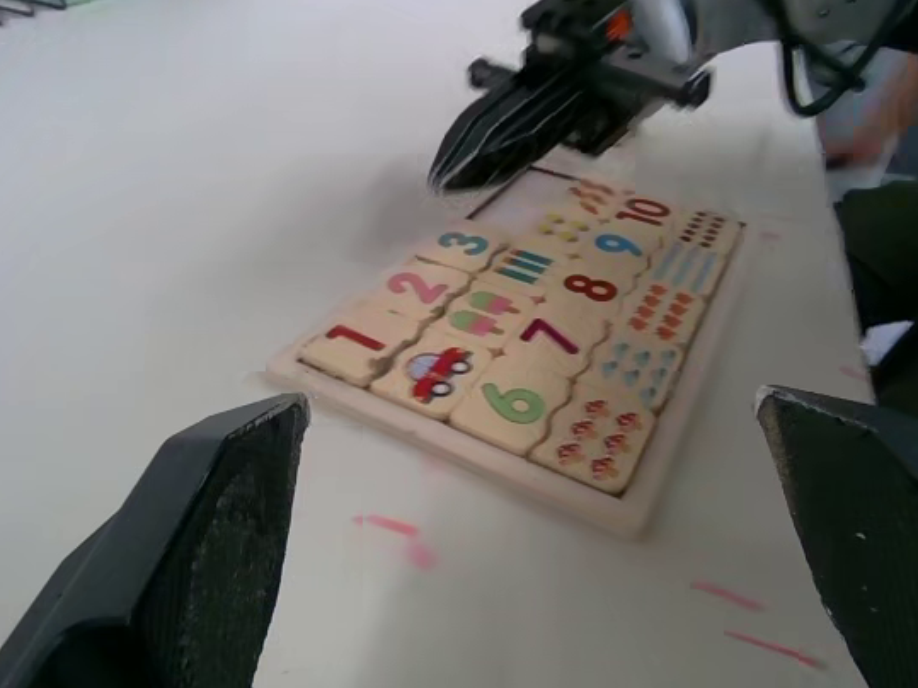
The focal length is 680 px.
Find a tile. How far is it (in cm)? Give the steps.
Location: (508, 407)
Opposite edges: (474, 387), (547, 419)
Span in the image = √((547 - 474)² + (419 - 387)²) = 80 px
Physical span ≈ 2.6 cm
Distance = focal length · physical span / span in the image = 680 · 2.6 / 80 = 22.1 cm
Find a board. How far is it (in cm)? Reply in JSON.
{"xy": [537, 343], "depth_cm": 23.7}
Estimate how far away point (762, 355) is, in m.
0.25
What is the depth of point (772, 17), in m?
0.29
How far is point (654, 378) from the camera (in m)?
0.23
